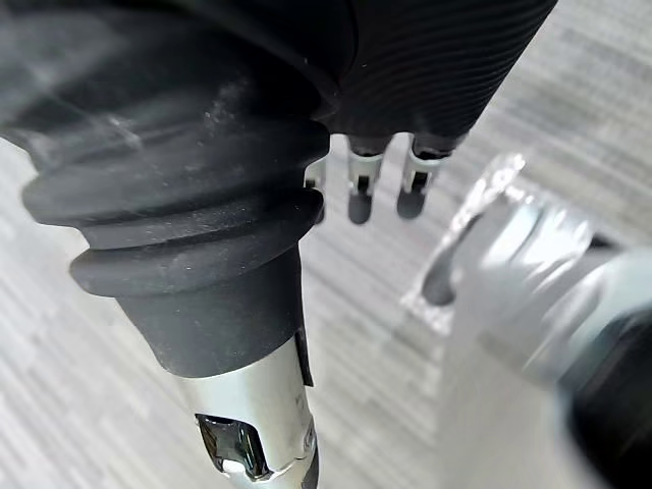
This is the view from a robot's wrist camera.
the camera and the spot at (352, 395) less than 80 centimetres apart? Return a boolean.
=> true
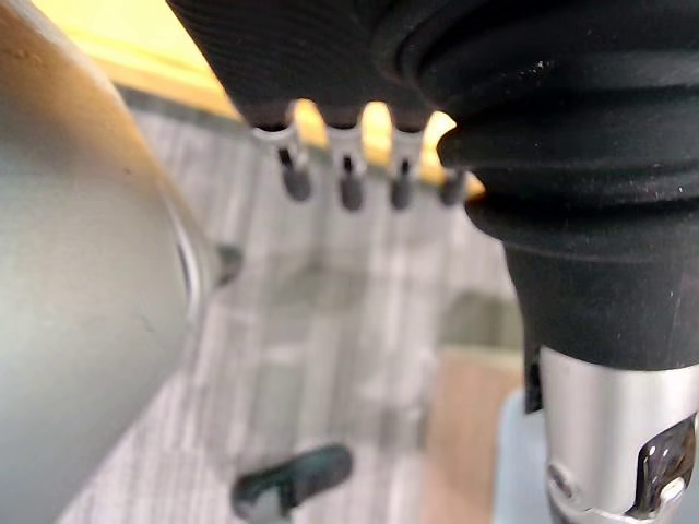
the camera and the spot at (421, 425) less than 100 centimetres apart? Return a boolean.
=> true
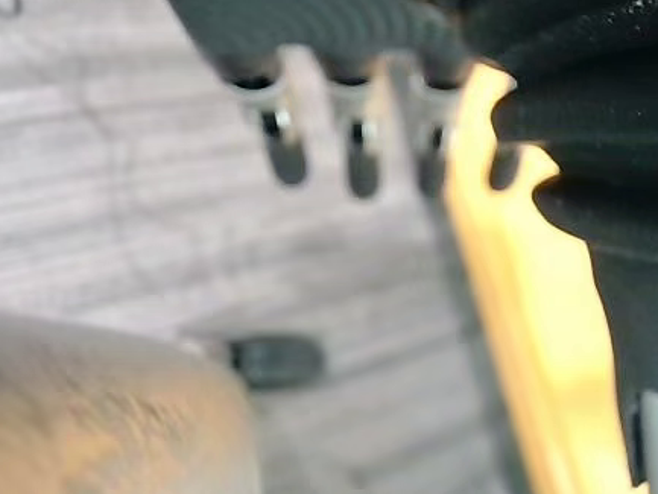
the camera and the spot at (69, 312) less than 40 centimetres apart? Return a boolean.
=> false
